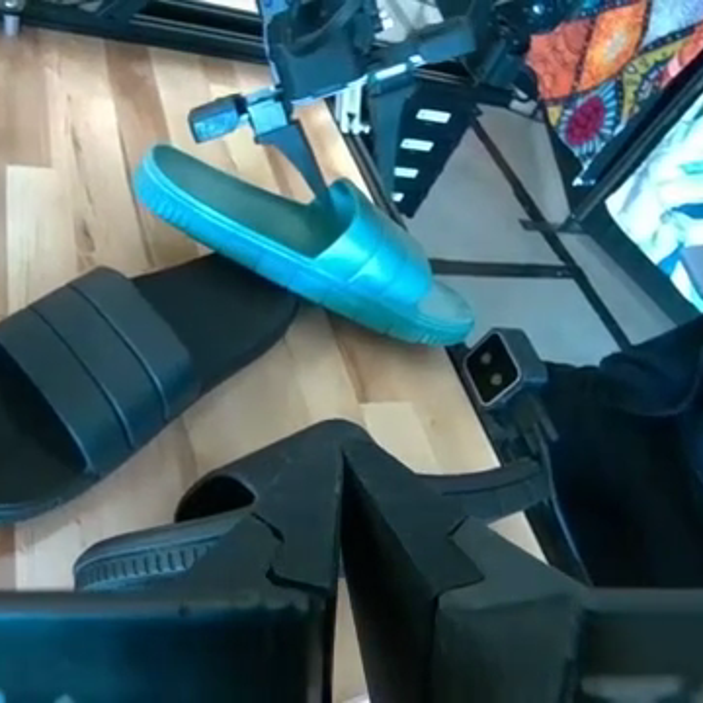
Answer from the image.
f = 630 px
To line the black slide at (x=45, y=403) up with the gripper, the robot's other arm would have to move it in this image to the right.
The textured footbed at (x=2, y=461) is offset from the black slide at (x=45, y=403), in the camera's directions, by 1 centimetre to the left, 3 centimetres down and 2 centimetres back.
